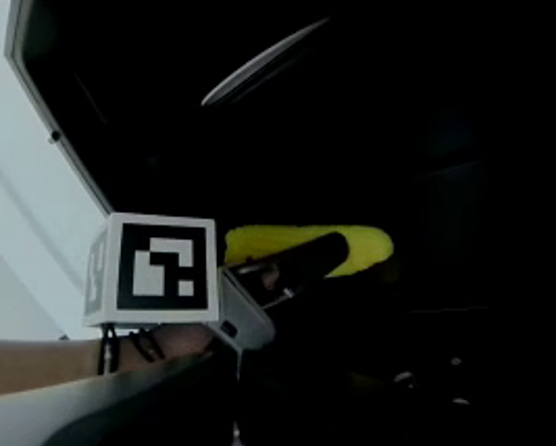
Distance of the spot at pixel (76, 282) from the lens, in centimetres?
Approx. 61.1 cm
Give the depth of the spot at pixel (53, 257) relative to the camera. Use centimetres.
Approx. 58.5 cm
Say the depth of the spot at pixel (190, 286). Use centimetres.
Approx. 17.4 cm
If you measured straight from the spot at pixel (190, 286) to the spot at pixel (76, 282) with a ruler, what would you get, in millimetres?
Approx. 597 mm
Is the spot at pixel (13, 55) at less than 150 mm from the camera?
No
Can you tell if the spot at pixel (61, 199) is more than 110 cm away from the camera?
No
